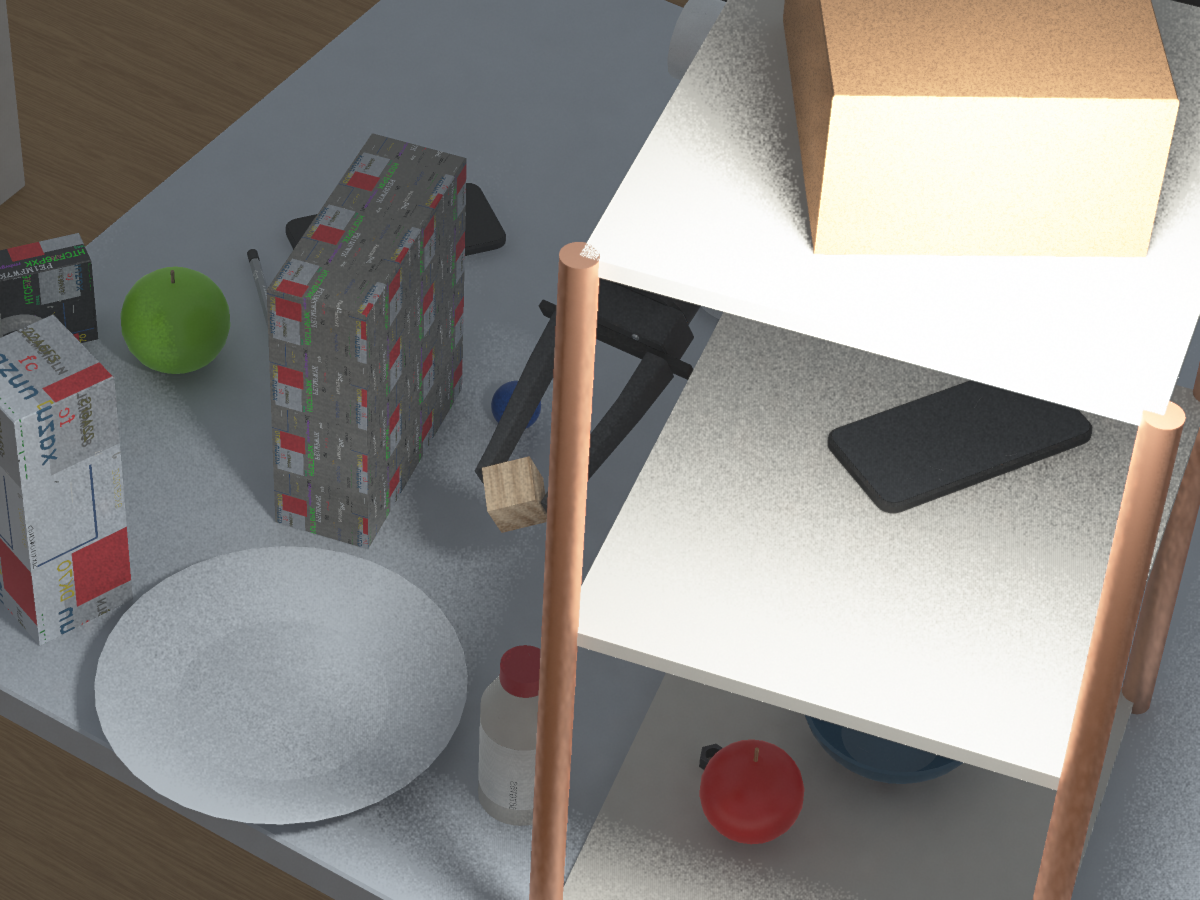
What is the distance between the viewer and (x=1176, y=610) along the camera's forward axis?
6.838 feet

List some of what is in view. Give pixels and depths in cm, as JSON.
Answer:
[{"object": "phone", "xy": [952, 442], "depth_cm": 178.6}]

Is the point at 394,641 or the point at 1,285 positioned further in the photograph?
the point at 1,285

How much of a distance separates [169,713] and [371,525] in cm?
19.6

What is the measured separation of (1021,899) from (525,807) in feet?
0.989

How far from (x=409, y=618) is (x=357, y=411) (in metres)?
0.137

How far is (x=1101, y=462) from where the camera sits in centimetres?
179.2

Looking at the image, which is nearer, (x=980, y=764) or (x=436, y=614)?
(x=980, y=764)

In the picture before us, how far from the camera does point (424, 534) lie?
210.4 cm

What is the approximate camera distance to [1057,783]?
1.627 meters

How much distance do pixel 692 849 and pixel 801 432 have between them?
0.917 feet

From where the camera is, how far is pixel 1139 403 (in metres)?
1.446

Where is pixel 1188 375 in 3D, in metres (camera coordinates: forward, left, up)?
(2.250, -0.417, 0.053)

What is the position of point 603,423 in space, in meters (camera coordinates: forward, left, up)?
(1.957, -0.002, 0.016)

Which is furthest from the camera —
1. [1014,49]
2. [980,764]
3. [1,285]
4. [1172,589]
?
[1,285]

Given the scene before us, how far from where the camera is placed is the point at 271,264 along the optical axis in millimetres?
2292

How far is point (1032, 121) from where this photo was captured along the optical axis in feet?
4.786

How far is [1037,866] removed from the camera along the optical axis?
1912mm
